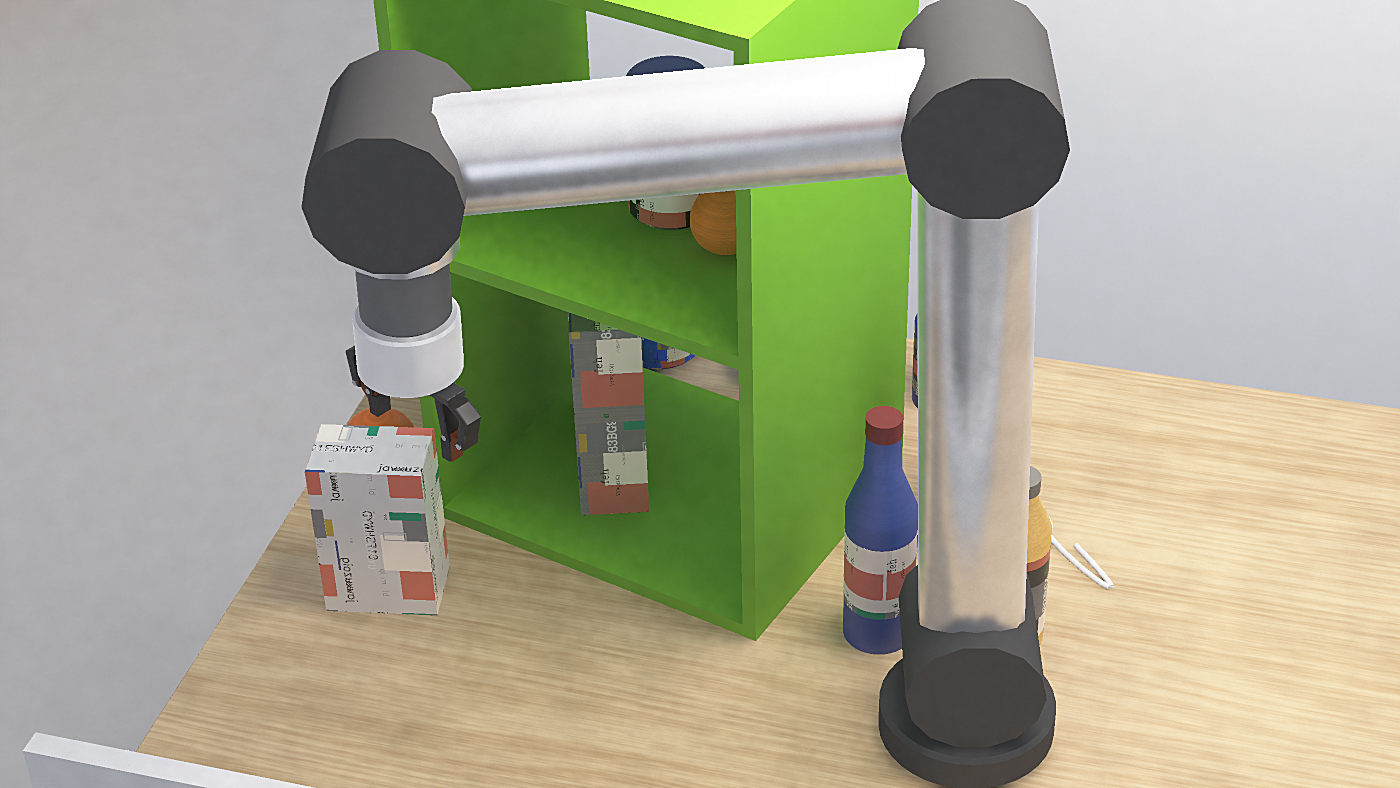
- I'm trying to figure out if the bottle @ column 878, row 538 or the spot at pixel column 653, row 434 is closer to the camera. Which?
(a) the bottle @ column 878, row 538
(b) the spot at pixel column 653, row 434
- (a)
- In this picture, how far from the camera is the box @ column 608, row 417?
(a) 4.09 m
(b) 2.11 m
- (b)
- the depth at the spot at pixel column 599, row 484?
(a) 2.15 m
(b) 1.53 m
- (a)
